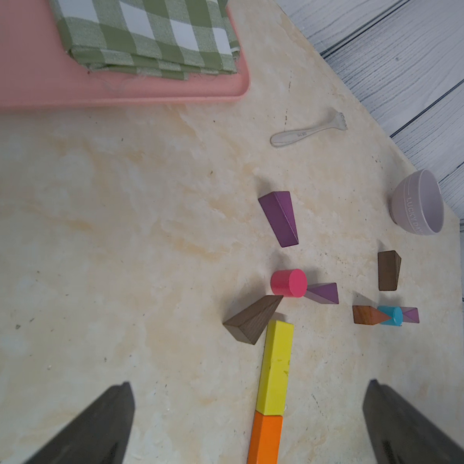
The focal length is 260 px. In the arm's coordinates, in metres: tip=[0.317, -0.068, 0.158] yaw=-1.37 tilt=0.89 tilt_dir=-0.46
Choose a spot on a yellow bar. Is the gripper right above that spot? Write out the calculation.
Yellow bar: at (280, 331)
Going straight down, the gripper lands at: (132, 341)
Error right in the picture ≈ 0.151 m
Error up in the picture ≈ 0.000 m
Picture right, in the arm's axes = (cos(yaw), sin(yaw)) = (cos(-1.37), sin(-1.37)) = (0.199, -0.980)
Picture up, in the arm's axes = (-sin(yaw), cos(yaw)) = (0.980, 0.199)
Move = error right × picture right + error up × picture up = 0.151 × (0.199, -0.980) + 0.000 × (0.980, 0.199) = (0.030, -0.148) m
Target = tip + move = (0.317, -0.068) + (0.030, -0.148) = (0.347, -0.216) m
Length of the move = √(0.030² + (-0.148)²) = 0.151 m
Lined up (within 0.02 m)? 0.151 ≥ 0.02, so no
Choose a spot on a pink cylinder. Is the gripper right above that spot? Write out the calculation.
Pink cylinder: at (288, 281)
Going straight down, the gripper lands at: (132, 341)
Error right in the picture ≈ 0.149 m
Error up in the picture ≈ 0.049 m
Picture right, in the arm's axes = (cos(yaw), sin(yaw)) = (cos(-1.37), sin(-1.37)) = (0.199, -0.980)
Picture up, in the arm's axes = (-sin(yaw), cos(yaw)) = (0.980, 0.199)
Move = error right × picture right + error up × picture up = 0.149 × (0.199, -0.980) + 0.049 × (0.980, 0.199) = (0.078, -0.136) m
Target = tip + move = (0.317, -0.068) + (0.078, -0.136) = (0.395, -0.204) m
Length of the move = √(0.078² + (-0.136)²) = 0.157 m
Lined up (within 0.02 m)? 0.157 ≥ 0.02, so no
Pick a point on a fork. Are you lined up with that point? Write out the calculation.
Fork: at (288, 137)
Going straight down, the gripper lands at: (132, 341)
Error right in the picture ≈ 0.180 m
Error up in the picture ≈ 0.232 m
Picture right, in the arm's axes = (cos(yaw), sin(yaw)) = (cos(-1.37), sin(-1.37)) = (0.199, -0.980)
Picture up, in the arm's axes = (-sin(yaw), cos(yaw)) = (0.980, 0.199)
Move = error right × picture right + error up × picture up = 0.180 × (0.199, -0.980) + 0.232 × (0.980, 0.199) = (0.263, -0.130) m
Target = tip + move = (0.317, -0.068) + (0.263, -0.130) = (0.580, -0.198) m
Length of the move = √(0.263² + (-0.130)²) = 0.293 m
Lined up (within 0.02 m)? 0.293 ≥ 0.02, so no
